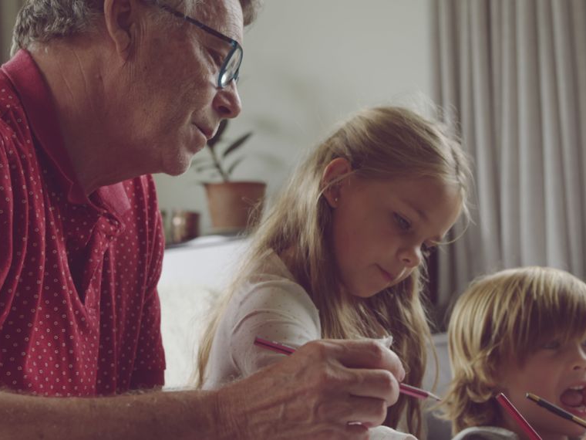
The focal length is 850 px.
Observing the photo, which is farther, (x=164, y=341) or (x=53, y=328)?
(x=164, y=341)

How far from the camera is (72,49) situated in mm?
1220

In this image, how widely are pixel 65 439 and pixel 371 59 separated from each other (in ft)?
10.5

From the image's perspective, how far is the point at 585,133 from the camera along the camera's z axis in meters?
3.01

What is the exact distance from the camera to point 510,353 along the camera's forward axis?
1667mm

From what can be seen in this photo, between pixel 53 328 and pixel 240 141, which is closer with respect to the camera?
pixel 53 328

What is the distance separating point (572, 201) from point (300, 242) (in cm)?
196

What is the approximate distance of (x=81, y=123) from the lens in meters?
1.21

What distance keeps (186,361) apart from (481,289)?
115 cm

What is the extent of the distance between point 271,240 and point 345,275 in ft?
0.52

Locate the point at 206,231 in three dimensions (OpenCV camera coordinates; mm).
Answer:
(-436, 56, 4317)

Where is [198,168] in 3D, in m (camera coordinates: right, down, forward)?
(-0.47, -0.26, 4.30)

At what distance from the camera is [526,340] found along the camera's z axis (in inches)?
64.9

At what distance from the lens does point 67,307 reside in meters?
1.20

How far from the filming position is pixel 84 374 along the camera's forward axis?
126 centimetres

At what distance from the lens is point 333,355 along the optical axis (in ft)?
2.72

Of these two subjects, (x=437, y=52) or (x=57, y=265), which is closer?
(x=57, y=265)

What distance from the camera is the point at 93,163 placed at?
48.5 inches

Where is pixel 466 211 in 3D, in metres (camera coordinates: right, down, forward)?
(0.33, -0.02, 1.58)

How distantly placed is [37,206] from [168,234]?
3.17 meters

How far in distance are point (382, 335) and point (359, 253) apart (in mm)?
210

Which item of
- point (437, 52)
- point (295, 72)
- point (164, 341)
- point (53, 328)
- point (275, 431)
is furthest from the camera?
point (295, 72)

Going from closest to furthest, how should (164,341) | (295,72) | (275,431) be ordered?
(275,431)
(164,341)
(295,72)
